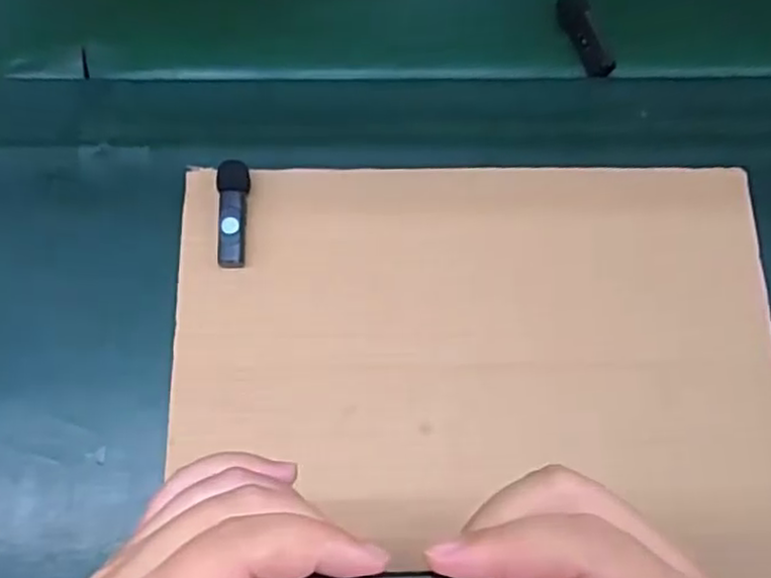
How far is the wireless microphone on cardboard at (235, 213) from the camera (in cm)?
42.4
